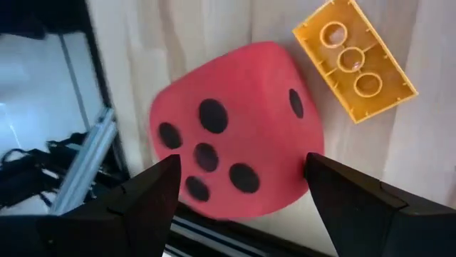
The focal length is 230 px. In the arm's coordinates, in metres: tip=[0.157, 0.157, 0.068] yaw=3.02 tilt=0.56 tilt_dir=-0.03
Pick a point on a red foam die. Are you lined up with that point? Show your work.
Red foam die: at (235, 143)
Spot straight below the gripper: (249, 166)
Offset right in the picture ≈ -0.006 m
Offset up in the picture ≈ 0.011 m
Picture right, in the arm's axes = (cos(yaw), sin(yaw)) = (cos(3.02), sin(3.02)) = (-0.993, 0.121)
Picture up, in the arm's axes = (-sin(yaw), cos(yaw)) = (-0.121, -0.993)
Move = offset right × picture right + offset up × picture up = -0.006 × (-0.993, 0.121) + 0.011 × (-0.121, -0.993) = (0.005, -0.012) m
Target = tip + move = (0.157, 0.157) + (0.005, -0.012) = (0.162, 0.145) m
Length of the move = √(0.005² + (-0.012)²) = 0.013 m
Lined up (within 0.02 m)? 0.013 < 0.02, so yes
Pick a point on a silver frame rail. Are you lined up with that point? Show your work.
Silver frame rail: at (78, 178)
Spot straight below the gripper: (249, 166)
Offset right in the picture ≈ -0.212 m
Offset up in the picture ≈ -0.094 m
Picture right, in the arm's axes = (cos(yaw), sin(yaw)) = (cos(3.02), sin(3.02)) = (-0.993, 0.121)
Picture up, in the arm's axes = (-sin(yaw), cos(yaw)) = (-0.121, -0.993)
Move = offset right × picture right + offset up × picture up = -0.212 × (-0.993, 0.121) + (-0.094) × (-0.121, -0.993) = (0.222, 0.068) m
Target = tip + move = (0.157, 0.157) + (0.222, 0.068) = (0.379, 0.225) m
Length of the move = √(0.222² + 0.068²) = 0.232 m
Lined up (within 0.02 m)? 0.232 ≥ 0.02, so no
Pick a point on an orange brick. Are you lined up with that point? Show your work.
Orange brick: at (354, 68)
Spot straight below the gripper: (249, 166)
Offset right in the picture ≈ 0.031 m
Offset up in the picture ≈ 0.041 m
Picture right, in the arm's axes = (cos(yaw), sin(yaw)) = (cos(3.02), sin(3.02)) = (-0.993, 0.121)
Picture up, in the arm's axes = (-sin(yaw), cos(yaw)) = (-0.121, -0.993)
Move = offset right × picture right + offset up × picture up = 0.031 × (-0.993, 0.121) + 0.041 × (-0.121, -0.993) = (-0.036, -0.037) m
Target = tip + move = (0.157, 0.157) + (-0.036, -0.037) = (0.121, 0.120) m
Length of the move = √((-0.036)² + (-0.037)²) = 0.052 m
Lined up (within 0.02 m)? 0.052 ≥ 0.02, so no
